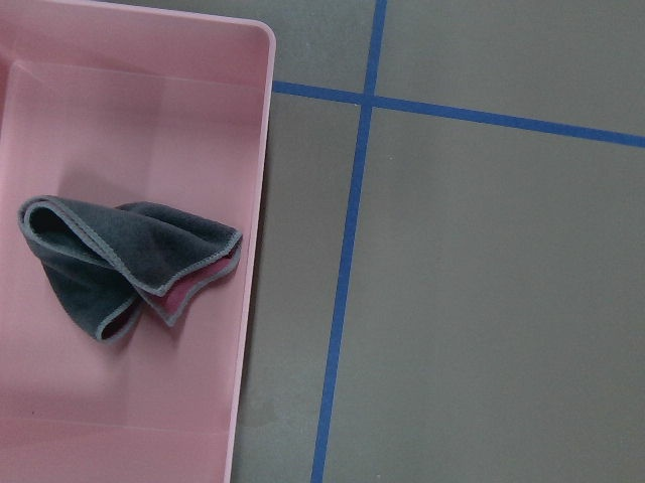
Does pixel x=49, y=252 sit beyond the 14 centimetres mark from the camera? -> yes
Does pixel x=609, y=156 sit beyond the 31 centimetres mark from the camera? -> yes
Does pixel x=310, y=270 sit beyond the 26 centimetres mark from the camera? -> yes
